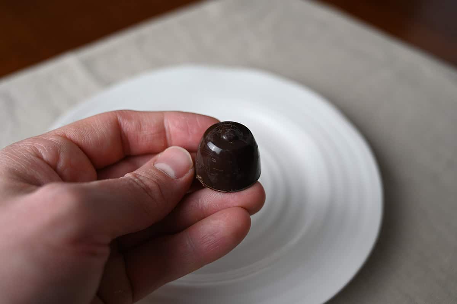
Q: Am I right that the round chocolate candy is closer to the camera than pixel (428, 227), or not? True or false?
A: True.
Q: How much distance separates the camera from pixel (118, 256)? Roughly is fine. Tell me briefly.
A: Pixel (118, 256) sits 0.25m from the camera.
Q: the depth at pixel (34, 119)? Roughly is fine. Tell me briefly.
A: From where the picture was taken, pixel (34, 119) is about 0.33m away.
Q: camera to pixel (299, 238) distance pls
Roughly is fine. Tell me briefly.
A: The camera sees pixel (299, 238) at a depth of 0.27m.
Q: Distance between the round chocolate candy @ (228, 158) and pixel (34, 119) please
Roughly is fine. Tell me briefly.
A: Measured point to point, the round chocolate candy @ (228, 158) and pixel (34, 119) are 0.14m apart.
